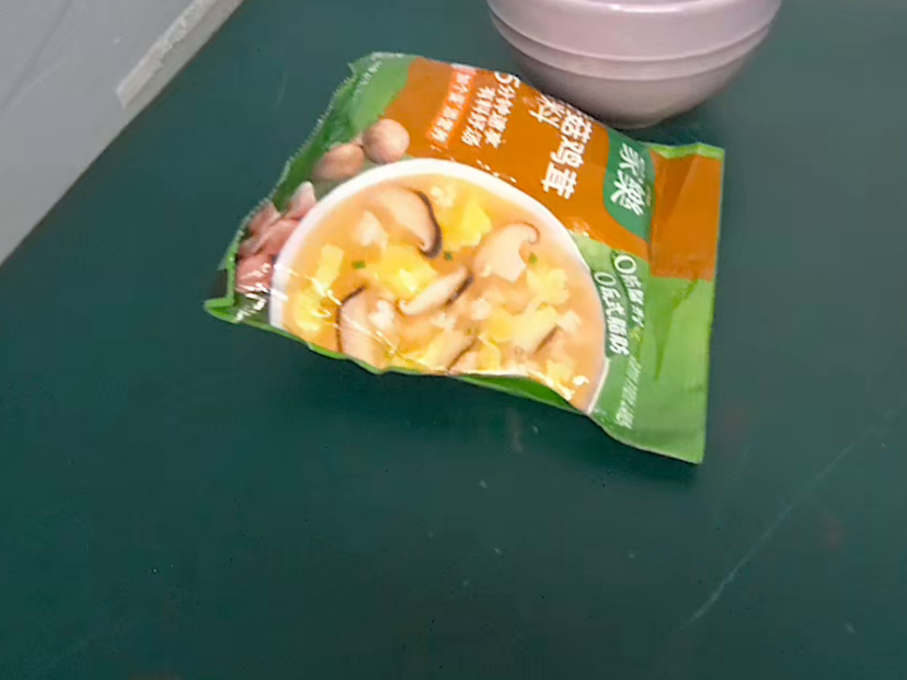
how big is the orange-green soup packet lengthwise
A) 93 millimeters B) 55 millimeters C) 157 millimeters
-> C
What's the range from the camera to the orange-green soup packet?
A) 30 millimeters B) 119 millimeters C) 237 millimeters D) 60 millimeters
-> C
